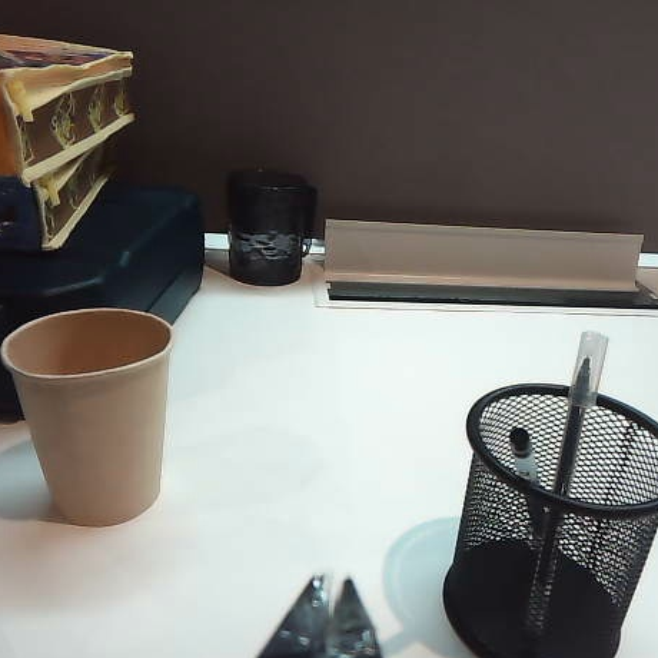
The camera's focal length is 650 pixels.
The gripper's remaining advance to be level with the plain beige cup located at (99, 449) is 17.9 centimetres.
For alignment with the plain beige cup located at (99, 449), the direction of travel is left.
For the fingertips to be even with the pen container located at (541, 580), the arm must advance 11.7 centimetres.
The lateral correction needed for the pen container located at (541, 580) is to the right.
